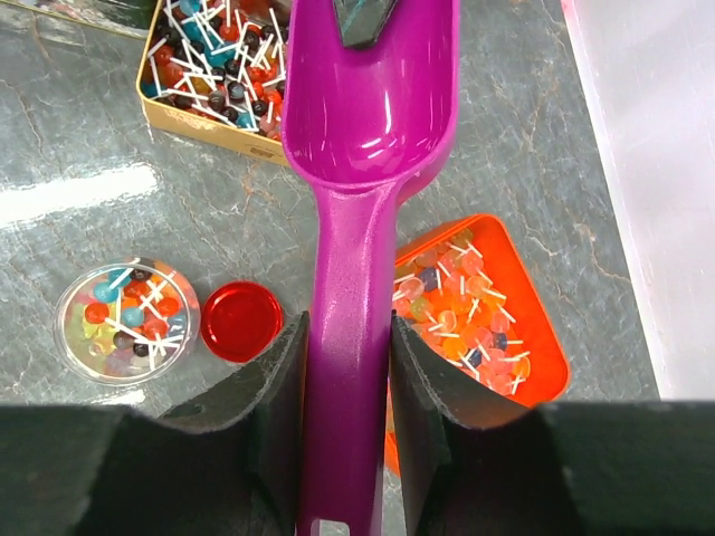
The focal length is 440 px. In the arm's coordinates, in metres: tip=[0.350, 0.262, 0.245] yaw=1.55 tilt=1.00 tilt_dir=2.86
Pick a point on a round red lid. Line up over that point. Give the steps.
Round red lid: pixel (241, 317)
Going straight down, the gripper lands at: (350, 329)
Error right in the image ≈ -0.007 m
Error up in the image ≈ 0.000 m
Image right, in the arm's axes = (cos(yaw), sin(yaw)) = (cos(1.55), sin(1.55)) = (0.021, 1.000)
Image up, in the arm's axes = (-sin(yaw), cos(yaw)) = (-1.000, 0.021)
Move = error right × image right + error up × image up = -0.007 × (0.021, 1.000) + 0.000 × (-1.000, 0.021) = (0.000, -0.007) m
Target = tip + move = (0.350, 0.262) + (0.000, -0.007) = (0.350, 0.255) m
Distance to move = √(0.000² + (-0.007)²) = 0.007 m
Lined up before moving (within 0.02 m)? 0.007 < 0.02, so yes
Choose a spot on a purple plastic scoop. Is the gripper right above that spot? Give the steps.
Purple plastic scoop: pixel (371, 114)
Going straight down, the gripper lands at: (350, 329)
Error right in the image ≈ 0.012 m
Error up in the image ≈ 0.081 m
Image right, in the arm's axes = (cos(yaw), sin(yaw)) = (cos(1.55), sin(1.55)) = (0.021, 1.000)
Image up, in the arm's axes = (-sin(yaw), cos(yaw)) = (-1.000, 0.021)
Move = error right × image right + error up × image up = 0.012 × (0.021, 1.000) + 0.081 × (-1.000, 0.021) = (-0.081, 0.014) m
Target = tip + move = (0.350, 0.262) + (-0.081, 0.014) = (0.269, 0.276) m
Distance to move = √((-0.081)² + 0.014²) = 0.082 m
Lined up (within 0.02 m)? 0.082 ≥ 0.02, so no
